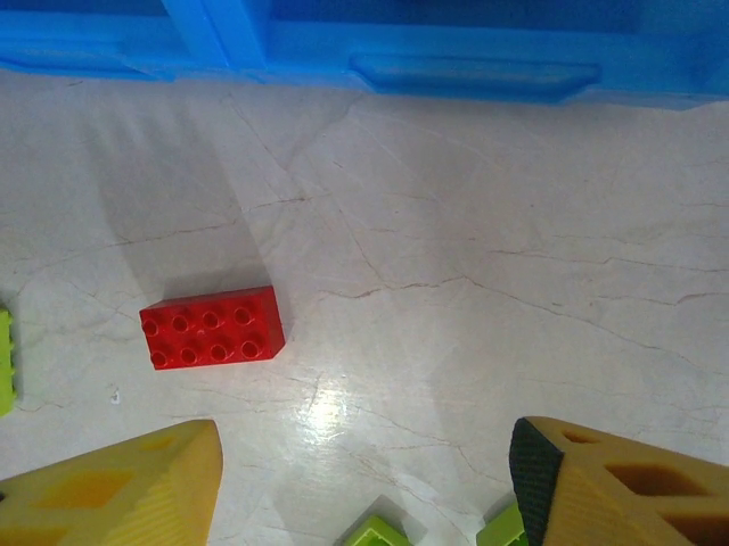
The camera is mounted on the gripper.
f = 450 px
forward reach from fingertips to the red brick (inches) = 4.2
